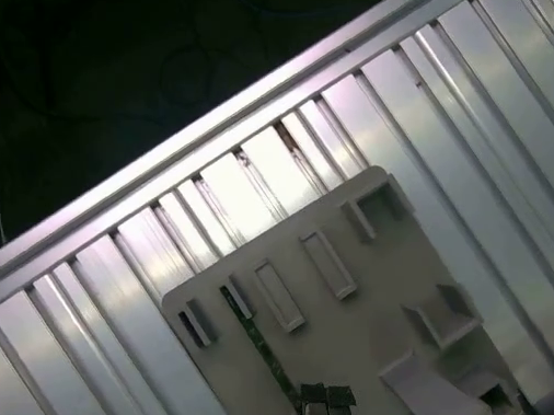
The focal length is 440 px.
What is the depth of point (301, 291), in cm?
34.0
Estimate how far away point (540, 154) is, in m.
0.359
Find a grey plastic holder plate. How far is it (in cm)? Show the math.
Pixel: (329, 283)
Edges: (223, 405), (446, 272)
Size in the image = sqrt((446 - 223)^2 + (405 - 272)^2) = 260 px
True size ≈ 20.4 cm
Depth = focal length * true size / size in the image = 440 * 20.4 / 260 = 34.5 cm
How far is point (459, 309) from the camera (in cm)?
32.2
